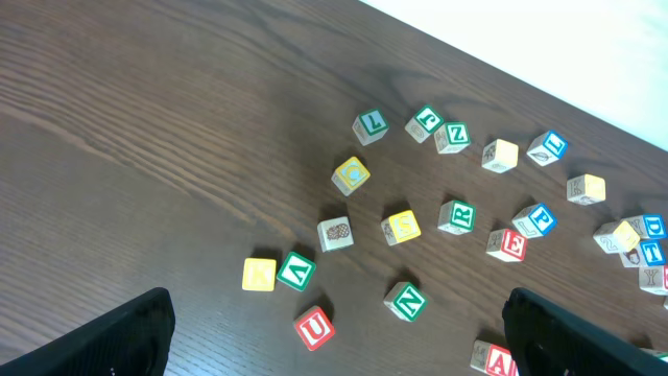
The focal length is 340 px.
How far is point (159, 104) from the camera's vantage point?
392 millimetres

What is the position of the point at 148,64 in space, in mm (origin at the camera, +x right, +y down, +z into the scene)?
(-225, -149, 404)

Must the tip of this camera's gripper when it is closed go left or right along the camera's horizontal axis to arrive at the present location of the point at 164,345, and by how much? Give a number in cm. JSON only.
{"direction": "left", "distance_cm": 4.6}

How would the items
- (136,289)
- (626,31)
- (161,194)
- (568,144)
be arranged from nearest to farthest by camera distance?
(136,289) → (161,194) → (626,31) → (568,144)

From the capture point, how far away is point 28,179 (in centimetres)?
34.6

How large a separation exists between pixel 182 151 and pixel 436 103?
1.079ft

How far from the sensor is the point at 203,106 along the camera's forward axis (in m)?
0.401

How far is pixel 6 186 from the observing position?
0.340 meters

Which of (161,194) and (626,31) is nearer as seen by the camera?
(161,194)

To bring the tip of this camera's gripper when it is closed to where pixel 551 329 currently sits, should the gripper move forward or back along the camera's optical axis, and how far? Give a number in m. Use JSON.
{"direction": "back", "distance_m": 0.020}

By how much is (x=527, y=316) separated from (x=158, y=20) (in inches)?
19.58

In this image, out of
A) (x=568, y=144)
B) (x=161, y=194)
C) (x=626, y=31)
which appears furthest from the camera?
(x=568, y=144)

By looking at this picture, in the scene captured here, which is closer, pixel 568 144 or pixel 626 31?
pixel 626 31

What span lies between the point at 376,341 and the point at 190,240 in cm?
22.5

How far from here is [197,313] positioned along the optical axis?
0.340 meters

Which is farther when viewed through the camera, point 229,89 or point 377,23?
point 377,23

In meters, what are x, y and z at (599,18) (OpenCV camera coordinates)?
(0.304, -0.196, 0.388)

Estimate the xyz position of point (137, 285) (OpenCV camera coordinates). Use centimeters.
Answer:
(-20.0, 9.7, 33.7)

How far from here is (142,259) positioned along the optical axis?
34.4 cm

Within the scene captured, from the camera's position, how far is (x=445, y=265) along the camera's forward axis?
1.313 feet

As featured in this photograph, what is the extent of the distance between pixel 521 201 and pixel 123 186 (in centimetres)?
47.8

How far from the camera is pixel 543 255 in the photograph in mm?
428

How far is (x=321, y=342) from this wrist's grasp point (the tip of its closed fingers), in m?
0.258

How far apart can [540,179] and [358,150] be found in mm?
254

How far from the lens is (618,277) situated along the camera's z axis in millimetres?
439

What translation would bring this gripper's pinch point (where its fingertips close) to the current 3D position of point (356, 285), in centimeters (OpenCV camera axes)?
(2.3, 7.4, 28.1)

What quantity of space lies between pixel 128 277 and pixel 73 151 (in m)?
0.150
